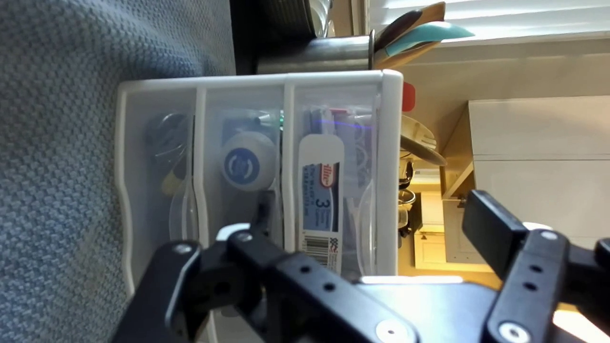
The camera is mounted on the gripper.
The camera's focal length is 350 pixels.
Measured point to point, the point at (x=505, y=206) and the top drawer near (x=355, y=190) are 153.0 centimetres apart.
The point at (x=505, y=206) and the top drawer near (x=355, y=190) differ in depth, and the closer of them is the top drawer near (x=355, y=190).
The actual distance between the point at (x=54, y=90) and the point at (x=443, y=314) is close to 18.4 centimetres.
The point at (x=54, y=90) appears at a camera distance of 16.3 centimetres.
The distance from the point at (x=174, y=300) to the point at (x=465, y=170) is 177.7 centimetres.
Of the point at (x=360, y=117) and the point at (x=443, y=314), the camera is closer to the point at (x=443, y=314).
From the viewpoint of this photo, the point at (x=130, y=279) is 21.5 centimetres away.
